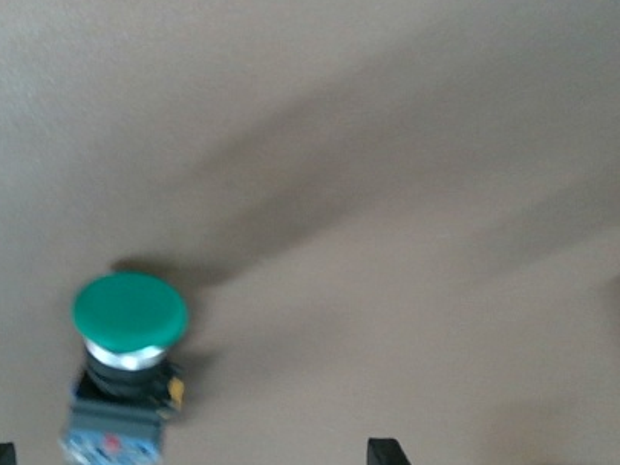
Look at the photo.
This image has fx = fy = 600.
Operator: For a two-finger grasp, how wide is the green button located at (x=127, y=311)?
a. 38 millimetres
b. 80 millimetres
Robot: a
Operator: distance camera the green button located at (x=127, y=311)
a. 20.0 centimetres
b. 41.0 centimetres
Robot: a
